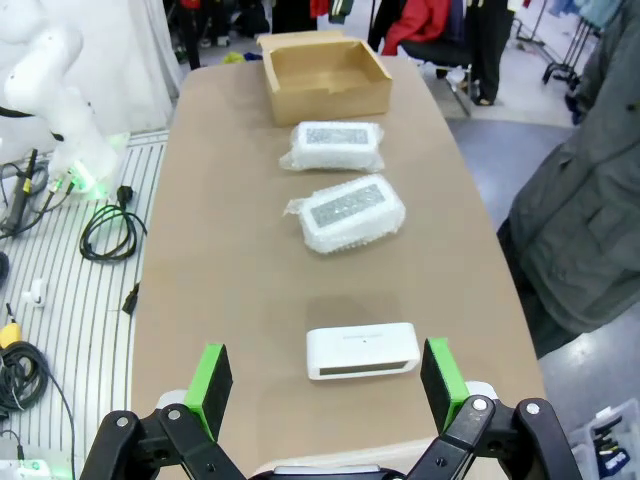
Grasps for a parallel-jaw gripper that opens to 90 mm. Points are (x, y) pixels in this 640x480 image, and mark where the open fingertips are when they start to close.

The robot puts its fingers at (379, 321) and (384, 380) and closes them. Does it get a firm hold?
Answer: Yes

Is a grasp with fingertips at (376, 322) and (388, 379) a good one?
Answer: Yes

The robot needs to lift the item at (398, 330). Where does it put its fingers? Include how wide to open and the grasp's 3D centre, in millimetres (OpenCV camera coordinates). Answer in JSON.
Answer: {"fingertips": [[349, 382], [372, 322]], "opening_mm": 84, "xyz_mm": [51, 129, 440]}

